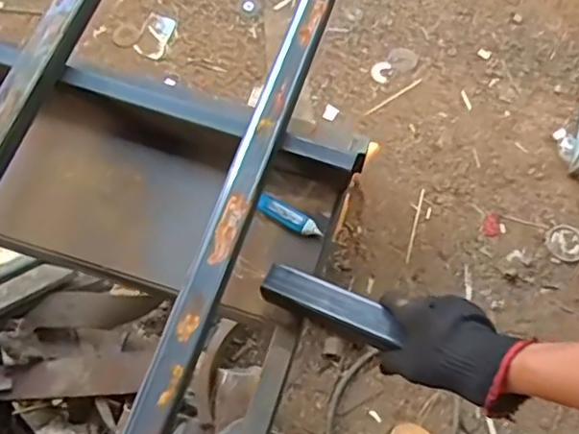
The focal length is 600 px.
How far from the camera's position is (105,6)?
1.849 metres

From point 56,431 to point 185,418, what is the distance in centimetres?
29.0

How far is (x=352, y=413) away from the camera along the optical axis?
1404 millimetres

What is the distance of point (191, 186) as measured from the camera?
806 mm

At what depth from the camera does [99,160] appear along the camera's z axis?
0.799 meters

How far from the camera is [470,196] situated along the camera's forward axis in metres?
1.630

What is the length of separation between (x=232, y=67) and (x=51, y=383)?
3.266ft

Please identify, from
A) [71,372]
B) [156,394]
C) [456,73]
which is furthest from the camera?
[456,73]

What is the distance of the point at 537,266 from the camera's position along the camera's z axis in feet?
5.065

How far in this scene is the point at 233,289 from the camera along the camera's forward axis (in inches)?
29.22

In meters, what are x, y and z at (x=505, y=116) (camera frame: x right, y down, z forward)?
(0.626, -0.291, 1.730)

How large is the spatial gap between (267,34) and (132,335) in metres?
0.988

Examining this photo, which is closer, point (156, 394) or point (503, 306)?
point (156, 394)

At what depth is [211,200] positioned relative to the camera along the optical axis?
31.43 inches

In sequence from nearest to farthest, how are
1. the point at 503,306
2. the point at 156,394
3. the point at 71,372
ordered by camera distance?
the point at 156,394 → the point at 71,372 → the point at 503,306

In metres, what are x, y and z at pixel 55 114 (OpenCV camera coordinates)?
(-0.315, -0.137, 0.802)

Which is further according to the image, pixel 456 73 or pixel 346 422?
pixel 456 73

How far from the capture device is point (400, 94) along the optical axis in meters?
1.743

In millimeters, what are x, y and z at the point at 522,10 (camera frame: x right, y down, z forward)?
(728, -646, 1862)

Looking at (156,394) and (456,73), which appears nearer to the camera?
(156,394)

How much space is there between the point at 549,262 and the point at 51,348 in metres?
1.259

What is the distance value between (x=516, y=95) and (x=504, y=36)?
203 millimetres

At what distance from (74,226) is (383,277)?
93.3 cm
